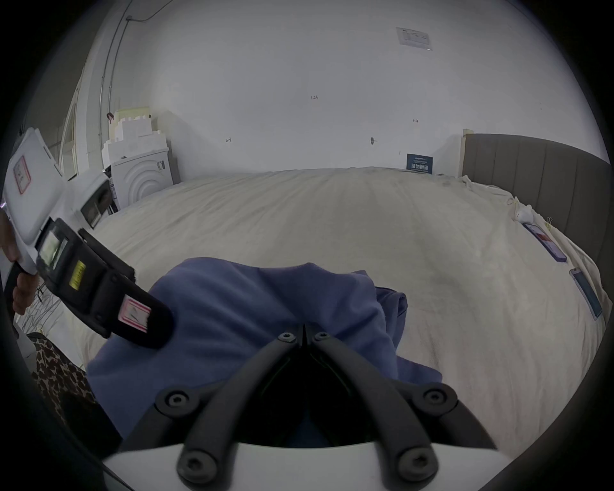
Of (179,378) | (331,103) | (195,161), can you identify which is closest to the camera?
(179,378)

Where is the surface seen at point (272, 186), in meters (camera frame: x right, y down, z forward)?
(-0.111, -0.191, 0.556)

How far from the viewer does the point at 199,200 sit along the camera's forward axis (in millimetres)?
501

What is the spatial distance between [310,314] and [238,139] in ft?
4.411

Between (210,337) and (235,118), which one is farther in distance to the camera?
(235,118)

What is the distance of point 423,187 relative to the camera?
1.668 feet

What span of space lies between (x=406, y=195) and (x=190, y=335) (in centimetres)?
51.2

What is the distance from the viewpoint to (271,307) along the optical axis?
13.3 cm

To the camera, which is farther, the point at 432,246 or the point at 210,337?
the point at 432,246

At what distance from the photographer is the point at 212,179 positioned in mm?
1030

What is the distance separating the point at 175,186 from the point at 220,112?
2.065 ft

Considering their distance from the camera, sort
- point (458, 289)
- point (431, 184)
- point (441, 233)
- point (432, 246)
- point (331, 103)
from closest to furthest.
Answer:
point (458, 289) → point (432, 246) → point (441, 233) → point (431, 184) → point (331, 103)

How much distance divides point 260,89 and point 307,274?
4.321ft

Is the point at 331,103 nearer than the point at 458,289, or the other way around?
the point at 458,289

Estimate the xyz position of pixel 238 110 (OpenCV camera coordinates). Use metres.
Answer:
(-0.481, -0.941, 0.972)

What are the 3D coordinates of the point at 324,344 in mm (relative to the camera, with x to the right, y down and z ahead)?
(8, 46, 76)

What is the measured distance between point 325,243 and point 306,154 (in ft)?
3.259

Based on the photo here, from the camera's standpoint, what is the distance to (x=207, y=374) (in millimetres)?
93

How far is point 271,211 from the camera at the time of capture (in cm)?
35.5

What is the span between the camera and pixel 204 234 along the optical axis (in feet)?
0.954

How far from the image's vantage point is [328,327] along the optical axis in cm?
11.3

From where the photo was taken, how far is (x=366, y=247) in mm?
230

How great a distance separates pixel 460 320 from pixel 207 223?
1.373 ft
